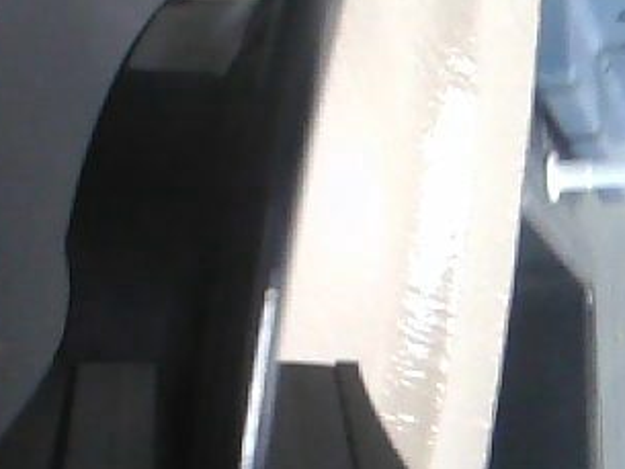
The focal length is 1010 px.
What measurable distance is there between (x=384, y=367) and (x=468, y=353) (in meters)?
0.043

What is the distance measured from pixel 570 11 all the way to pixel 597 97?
11.0 cm

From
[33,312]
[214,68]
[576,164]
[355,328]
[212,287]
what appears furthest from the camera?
[576,164]

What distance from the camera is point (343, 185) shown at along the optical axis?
8.04 inches

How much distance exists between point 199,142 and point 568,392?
3.466 feet

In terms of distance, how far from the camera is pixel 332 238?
204 millimetres

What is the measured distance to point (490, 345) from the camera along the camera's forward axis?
27.8 centimetres

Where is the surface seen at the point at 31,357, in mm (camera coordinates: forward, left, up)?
(297, 83, -37)

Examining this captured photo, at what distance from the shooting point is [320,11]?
0.337 feet

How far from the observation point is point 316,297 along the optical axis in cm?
19.8

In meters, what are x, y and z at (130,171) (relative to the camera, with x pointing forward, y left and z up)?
(0.131, 0.024, 0.008)

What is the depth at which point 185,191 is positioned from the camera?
12.6 centimetres

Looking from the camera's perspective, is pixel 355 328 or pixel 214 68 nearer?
pixel 214 68

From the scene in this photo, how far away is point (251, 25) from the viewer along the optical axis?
0.372 ft

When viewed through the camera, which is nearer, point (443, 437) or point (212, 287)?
point (212, 287)

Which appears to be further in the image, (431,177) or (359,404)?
(431,177)

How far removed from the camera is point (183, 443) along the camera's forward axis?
0.091m

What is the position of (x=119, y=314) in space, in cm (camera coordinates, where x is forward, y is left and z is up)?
(11.5, 2.2, -0.9)

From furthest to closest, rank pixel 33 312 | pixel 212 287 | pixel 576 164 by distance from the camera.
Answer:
pixel 576 164
pixel 33 312
pixel 212 287

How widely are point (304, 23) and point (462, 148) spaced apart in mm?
152

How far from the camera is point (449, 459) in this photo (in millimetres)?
252

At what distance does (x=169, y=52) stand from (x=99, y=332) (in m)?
0.046

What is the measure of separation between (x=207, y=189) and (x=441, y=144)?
0.143m
